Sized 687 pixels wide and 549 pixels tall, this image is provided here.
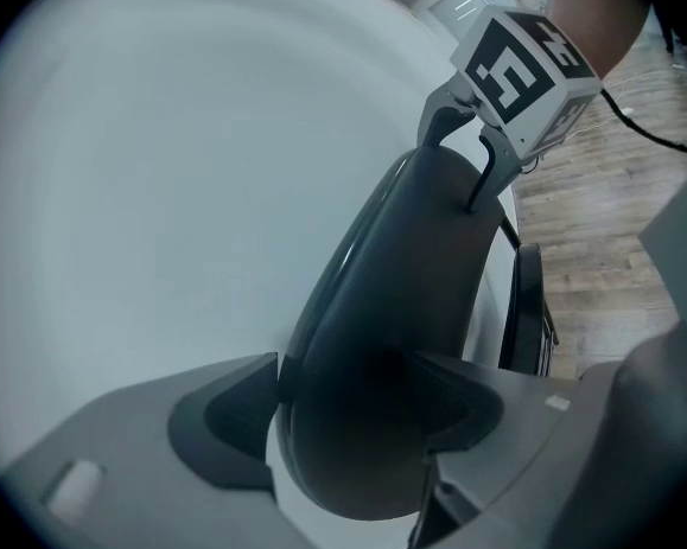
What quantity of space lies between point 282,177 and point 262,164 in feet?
0.066

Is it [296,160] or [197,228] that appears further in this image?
[296,160]

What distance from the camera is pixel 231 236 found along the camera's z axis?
11.1cm

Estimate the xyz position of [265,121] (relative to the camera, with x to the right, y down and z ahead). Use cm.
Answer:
(-7.2, -13.9, 12.5)

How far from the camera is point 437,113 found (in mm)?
137

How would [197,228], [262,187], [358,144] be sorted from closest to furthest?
[197,228] → [262,187] → [358,144]

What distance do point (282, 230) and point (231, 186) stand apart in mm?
51

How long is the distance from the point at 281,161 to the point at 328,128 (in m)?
0.072

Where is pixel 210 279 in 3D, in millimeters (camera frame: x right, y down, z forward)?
(-87, 4, 102)

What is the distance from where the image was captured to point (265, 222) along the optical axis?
0.123 meters

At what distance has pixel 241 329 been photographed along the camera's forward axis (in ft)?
0.358

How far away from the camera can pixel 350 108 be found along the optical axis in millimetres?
175

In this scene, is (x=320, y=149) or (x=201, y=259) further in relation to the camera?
(x=320, y=149)

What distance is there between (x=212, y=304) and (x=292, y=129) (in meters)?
0.164

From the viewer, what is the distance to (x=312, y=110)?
0.491 ft

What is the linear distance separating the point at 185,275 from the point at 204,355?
0.174 ft

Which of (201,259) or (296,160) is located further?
(296,160)

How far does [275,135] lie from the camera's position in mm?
130

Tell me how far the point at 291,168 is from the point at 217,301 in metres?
0.119

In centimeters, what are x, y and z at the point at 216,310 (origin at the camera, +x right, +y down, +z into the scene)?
(-8.3, 2.4, 10.3)

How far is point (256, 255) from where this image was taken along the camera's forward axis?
0.390 feet

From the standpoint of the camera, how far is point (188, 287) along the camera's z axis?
0.095 meters

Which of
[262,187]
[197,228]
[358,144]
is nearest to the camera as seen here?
[197,228]
